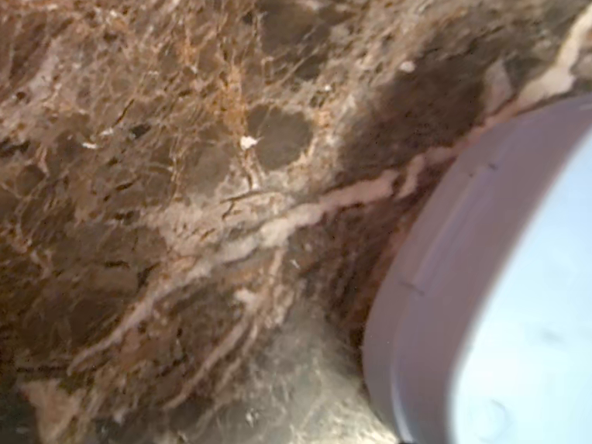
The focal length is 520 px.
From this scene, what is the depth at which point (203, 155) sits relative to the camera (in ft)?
0.428

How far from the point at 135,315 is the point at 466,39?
0.361 feet

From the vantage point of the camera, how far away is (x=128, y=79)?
125 millimetres

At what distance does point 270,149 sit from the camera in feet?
0.443

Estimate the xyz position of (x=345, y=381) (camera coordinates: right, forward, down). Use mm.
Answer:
(11, 143, 38)

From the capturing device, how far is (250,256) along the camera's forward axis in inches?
5.31

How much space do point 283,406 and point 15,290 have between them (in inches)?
2.86

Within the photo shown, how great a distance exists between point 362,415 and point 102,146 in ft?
0.303

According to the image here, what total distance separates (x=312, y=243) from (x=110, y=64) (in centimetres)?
6.7

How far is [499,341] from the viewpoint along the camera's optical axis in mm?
106

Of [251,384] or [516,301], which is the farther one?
[251,384]

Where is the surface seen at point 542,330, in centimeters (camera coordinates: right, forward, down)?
(4.3, 10.8, 1.8)

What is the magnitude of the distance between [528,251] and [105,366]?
95 mm

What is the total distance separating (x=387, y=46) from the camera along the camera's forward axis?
143 mm

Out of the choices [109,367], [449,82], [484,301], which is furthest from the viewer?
[449,82]

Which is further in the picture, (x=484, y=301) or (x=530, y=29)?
(x=530, y=29)

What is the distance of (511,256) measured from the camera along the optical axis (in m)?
0.107

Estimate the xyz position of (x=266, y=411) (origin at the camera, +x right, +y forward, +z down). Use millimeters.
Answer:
(-9, 137, 45)

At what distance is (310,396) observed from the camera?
0.140 m

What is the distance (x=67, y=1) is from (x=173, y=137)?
4.2 cm

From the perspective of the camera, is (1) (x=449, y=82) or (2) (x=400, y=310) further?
(1) (x=449, y=82)

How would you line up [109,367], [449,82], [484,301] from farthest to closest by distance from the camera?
[449,82] → [109,367] → [484,301]

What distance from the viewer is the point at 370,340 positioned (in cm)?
13.2
